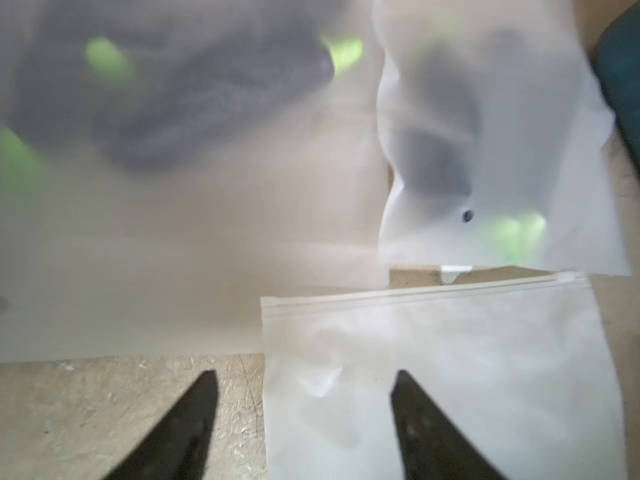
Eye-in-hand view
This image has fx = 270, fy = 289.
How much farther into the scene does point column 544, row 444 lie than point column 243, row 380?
4.4 cm
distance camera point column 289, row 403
16.1 cm
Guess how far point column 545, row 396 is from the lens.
20.7 cm
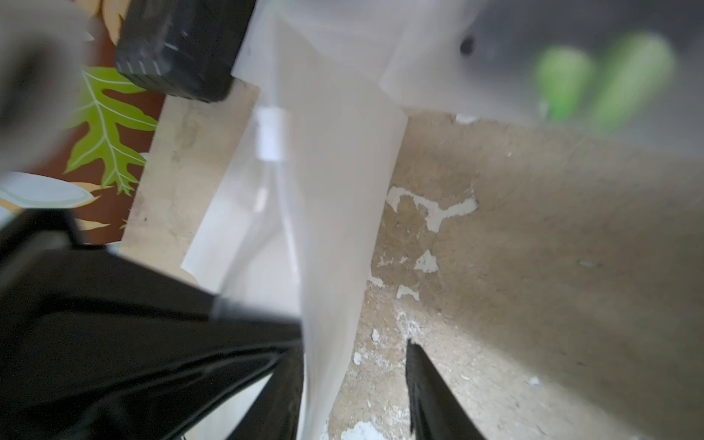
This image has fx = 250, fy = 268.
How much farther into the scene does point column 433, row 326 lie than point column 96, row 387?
9.4 cm
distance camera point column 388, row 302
17.3 cm
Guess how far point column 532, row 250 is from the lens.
13.4 cm
